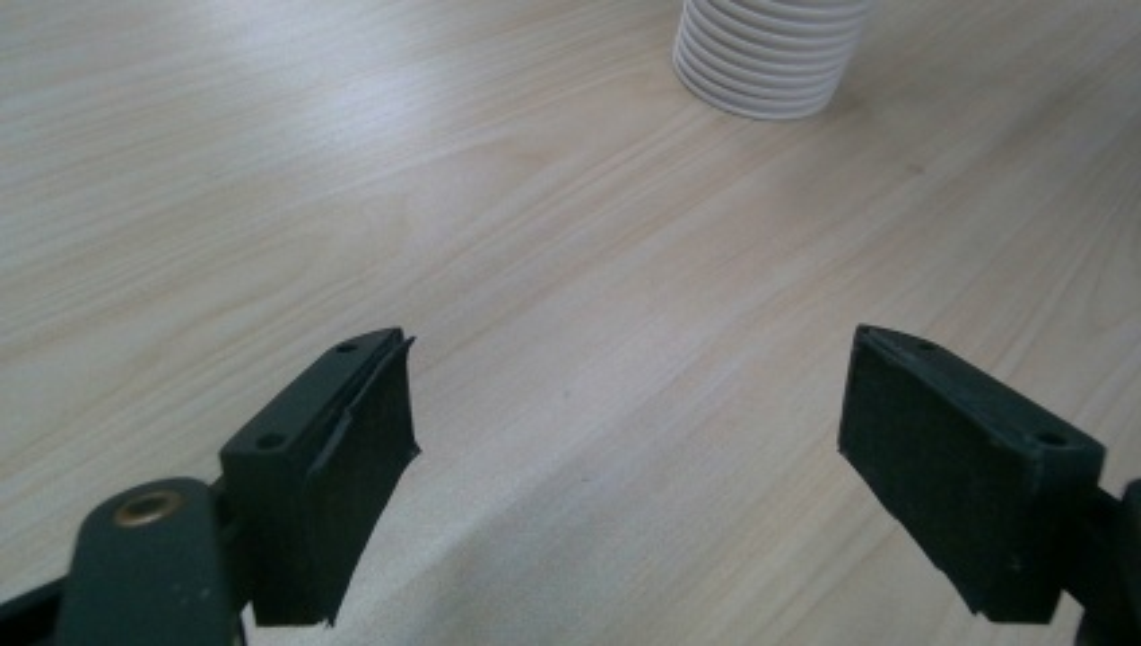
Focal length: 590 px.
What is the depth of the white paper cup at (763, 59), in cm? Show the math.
Real size ≈ 6.8 cm
Edges: (674, 59), (846, 59)
Size in the image = 846 - 674 = 172 px
Distance = focal length × real size / size in the image = 590 × 6.8 / 172 = 23.3 cm
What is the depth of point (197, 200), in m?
0.19
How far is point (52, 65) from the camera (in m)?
0.23
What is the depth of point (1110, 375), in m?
0.18
